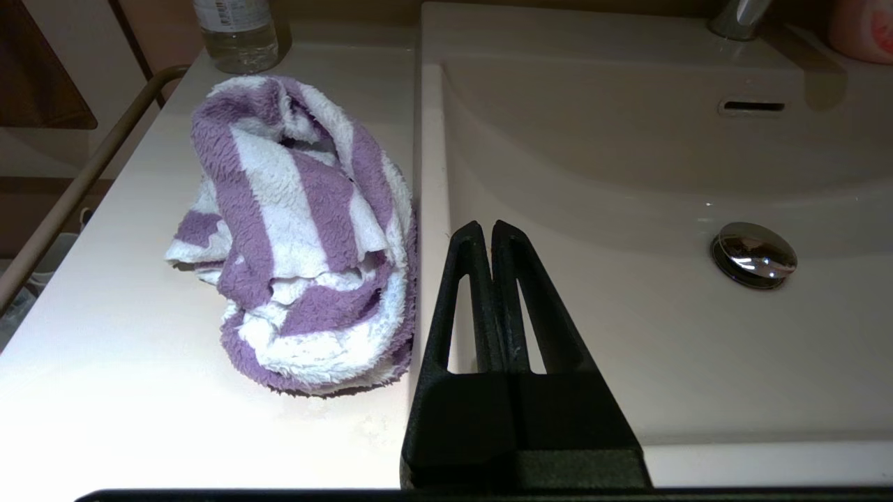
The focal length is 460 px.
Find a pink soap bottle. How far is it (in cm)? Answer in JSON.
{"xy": [860, 35], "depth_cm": 39.4}
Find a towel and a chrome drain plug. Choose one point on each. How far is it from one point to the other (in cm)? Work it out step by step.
Towel: pixel (296, 236), depth ≈ 22.5 cm
Chrome drain plug: pixel (755, 256), depth ≈ 35.1 cm
Offset across the image ≈ 31.5 cm
Depth offset = 35.1 - 22.5 = 12.6 cm
Straight-line distance = √(offset across the image² + depth offset²) = √(31.5² + 12.6²) = 33.9 cm
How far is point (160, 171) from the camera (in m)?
0.332
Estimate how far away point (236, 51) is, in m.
0.429
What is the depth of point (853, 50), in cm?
39.7
